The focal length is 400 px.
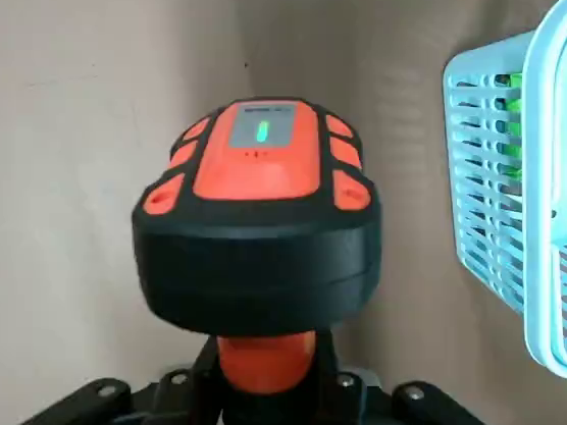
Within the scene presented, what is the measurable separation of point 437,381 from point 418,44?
0.444m

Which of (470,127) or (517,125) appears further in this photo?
(470,127)

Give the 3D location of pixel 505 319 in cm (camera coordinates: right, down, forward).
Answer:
(30.8, 14.9, 53.4)

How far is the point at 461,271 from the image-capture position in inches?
19.62

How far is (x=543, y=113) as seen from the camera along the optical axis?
25.8cm

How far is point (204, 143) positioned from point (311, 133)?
0.034 meters

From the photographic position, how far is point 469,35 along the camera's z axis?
1.353 ft

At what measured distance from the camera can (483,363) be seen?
1.807ft

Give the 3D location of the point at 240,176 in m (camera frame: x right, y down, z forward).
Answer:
(-0.011, -0.009, 0.106)

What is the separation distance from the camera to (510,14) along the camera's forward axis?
0.413 m

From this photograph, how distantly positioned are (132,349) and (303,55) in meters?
0.371

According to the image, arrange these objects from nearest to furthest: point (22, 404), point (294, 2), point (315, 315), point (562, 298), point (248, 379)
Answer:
point (315, 315) → point (248, 379) → point (294, 2) → point (562, 298) → point (22, 404)

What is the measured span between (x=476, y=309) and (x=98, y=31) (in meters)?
0.541

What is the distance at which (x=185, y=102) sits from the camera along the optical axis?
1.265ft

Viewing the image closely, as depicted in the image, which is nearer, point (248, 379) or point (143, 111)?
point (248, 379)

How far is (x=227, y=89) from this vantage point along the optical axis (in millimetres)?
388

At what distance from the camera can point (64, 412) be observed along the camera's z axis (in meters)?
0.095

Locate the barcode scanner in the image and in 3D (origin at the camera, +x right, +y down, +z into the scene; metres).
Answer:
(258, 223), at (-0.006, 0.003, 0.092)
